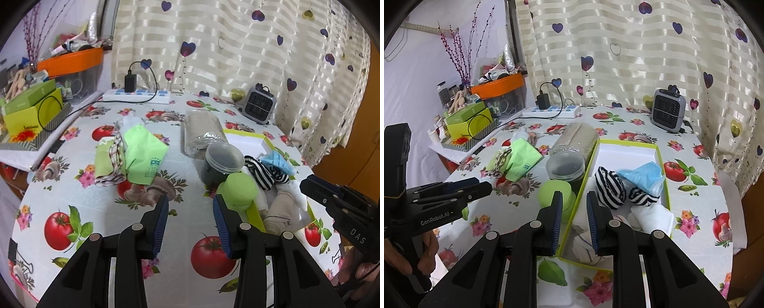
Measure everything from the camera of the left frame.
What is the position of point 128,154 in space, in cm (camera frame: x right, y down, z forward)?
(-11.2, -1.2, 25.3)

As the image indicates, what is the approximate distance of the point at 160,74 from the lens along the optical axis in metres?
0.53

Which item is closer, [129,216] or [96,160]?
[129,216]

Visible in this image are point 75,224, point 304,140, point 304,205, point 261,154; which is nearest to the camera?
point 75,224

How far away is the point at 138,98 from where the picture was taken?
1.500ft

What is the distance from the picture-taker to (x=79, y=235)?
14.9 cm

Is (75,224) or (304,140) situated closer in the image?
(75,224)

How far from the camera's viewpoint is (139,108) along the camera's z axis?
1.415 ft

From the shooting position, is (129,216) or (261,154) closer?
(129,216)

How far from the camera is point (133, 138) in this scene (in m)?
0.26

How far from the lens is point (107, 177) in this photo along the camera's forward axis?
207mm

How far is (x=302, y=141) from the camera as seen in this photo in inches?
26.47

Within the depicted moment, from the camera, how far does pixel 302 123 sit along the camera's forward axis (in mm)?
599

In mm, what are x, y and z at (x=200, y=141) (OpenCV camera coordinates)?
(20, -36, 272)

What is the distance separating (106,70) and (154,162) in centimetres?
55.4

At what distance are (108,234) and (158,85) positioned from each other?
585 mm

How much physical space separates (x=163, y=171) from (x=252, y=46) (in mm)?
616

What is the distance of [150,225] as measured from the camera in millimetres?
81

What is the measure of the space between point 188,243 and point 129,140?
8.17 inches

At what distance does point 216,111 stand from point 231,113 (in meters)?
0.07

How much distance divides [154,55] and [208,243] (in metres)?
0.62

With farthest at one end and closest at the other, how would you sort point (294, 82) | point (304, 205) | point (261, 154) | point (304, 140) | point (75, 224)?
point (304, 140) > point (294, 82) > point (261, 154) > point (304, 205) > point (75, 224)

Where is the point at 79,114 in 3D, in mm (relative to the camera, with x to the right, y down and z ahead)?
(-359, -154, 363)
